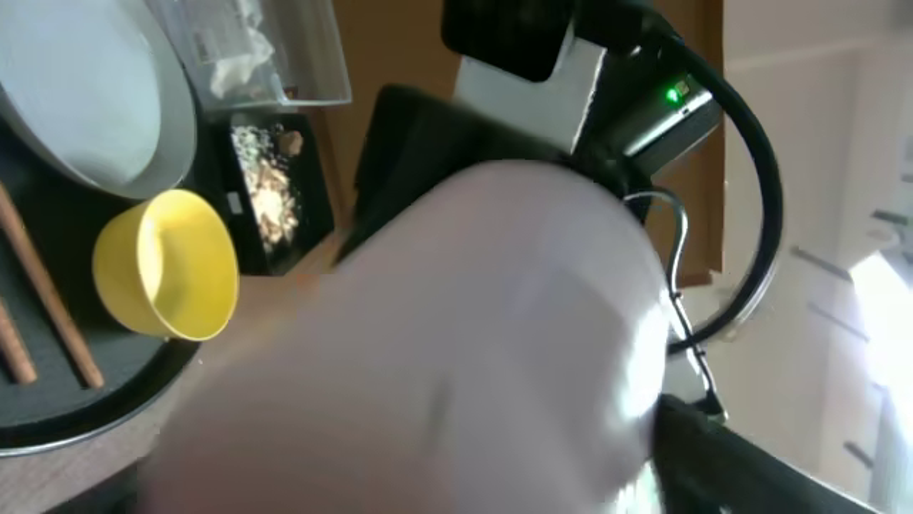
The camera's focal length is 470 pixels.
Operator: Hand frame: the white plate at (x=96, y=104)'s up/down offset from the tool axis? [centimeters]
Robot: Up by 2.4 cm.
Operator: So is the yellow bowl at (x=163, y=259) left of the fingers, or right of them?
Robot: Left.
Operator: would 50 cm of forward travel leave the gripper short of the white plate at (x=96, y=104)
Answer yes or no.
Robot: No.
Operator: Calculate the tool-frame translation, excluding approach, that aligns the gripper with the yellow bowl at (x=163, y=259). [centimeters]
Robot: Left by 25.3 cm, down by 10.2 cm.
